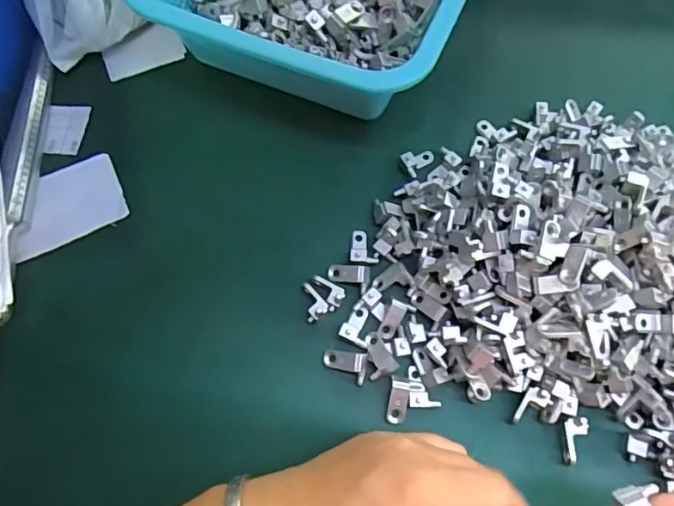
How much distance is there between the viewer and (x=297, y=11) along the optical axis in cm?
29.6

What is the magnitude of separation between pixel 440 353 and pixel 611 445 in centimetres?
10.2

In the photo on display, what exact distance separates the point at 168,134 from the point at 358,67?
0.14 metres

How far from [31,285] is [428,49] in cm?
26.5

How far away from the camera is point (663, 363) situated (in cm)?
27.0

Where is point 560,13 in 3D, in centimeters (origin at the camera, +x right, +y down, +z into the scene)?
(17.4, -18.7, 40.6)

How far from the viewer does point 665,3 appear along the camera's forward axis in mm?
411

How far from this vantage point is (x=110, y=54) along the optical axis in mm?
364

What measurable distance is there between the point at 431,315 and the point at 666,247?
125 mm

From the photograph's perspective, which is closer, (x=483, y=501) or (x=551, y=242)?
(x=483, y=501)

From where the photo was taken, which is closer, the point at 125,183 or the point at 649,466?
the point at 649,466

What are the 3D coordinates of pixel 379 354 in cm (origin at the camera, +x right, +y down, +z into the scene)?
(2.3, 5.6, 28.7)

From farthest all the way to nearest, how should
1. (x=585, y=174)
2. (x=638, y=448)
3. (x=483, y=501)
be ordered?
(x=585, y=174) > (x=638, y=448) > (x=483, y=501)

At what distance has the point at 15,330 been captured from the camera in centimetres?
30.1

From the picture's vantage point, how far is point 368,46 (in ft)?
1.00

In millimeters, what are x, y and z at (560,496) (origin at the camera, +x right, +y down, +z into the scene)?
(116, 127, 270)

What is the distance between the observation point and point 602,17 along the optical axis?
1.329ft

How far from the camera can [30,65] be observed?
34.3 centimetres

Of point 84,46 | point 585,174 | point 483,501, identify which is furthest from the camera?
point 84,46

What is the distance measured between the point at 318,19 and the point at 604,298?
0.696 feet

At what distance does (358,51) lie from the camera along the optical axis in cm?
30.0

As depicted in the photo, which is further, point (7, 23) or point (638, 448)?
point (7, 23)

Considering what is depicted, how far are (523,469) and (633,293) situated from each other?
0.359 ft
